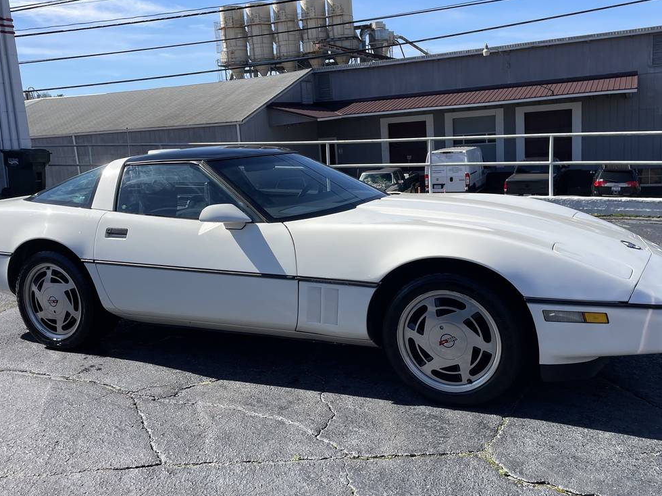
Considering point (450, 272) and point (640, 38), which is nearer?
point (450, 272)

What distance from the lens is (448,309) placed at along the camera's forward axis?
339 centimetres

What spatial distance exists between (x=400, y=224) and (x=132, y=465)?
1.80 metres

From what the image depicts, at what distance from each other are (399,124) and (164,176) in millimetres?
23687

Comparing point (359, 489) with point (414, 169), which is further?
point (414, 169)

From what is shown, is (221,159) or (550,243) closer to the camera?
(550,243)

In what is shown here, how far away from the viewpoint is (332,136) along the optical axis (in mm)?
28806

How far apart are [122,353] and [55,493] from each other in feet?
5.84

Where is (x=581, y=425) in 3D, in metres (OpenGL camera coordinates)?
(1.22, -0.86, -3.23)

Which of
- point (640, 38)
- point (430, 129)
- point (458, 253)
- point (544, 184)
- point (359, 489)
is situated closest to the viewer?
point (359, 489)

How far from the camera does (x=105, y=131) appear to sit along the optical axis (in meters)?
27.5

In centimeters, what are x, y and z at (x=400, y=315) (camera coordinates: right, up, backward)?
(36, -35, -344)

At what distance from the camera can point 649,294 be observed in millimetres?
3076

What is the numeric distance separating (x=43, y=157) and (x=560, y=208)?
11873mm

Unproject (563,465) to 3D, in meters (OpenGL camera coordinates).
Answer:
(1.01, -0.94, -2.87)

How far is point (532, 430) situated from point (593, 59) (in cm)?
2284

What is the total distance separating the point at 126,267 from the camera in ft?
13.7

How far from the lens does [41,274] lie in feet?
15.0

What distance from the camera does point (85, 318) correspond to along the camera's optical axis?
4.41m

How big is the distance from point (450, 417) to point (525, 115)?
22.9m

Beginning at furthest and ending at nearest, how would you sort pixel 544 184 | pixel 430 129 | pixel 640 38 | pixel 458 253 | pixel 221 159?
pixel 430 129, pixel 640 38, pixel 544 184, pixel 221 159, pixel 458 253

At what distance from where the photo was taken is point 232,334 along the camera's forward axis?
4.78m

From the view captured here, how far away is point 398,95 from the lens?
2712 centimetres
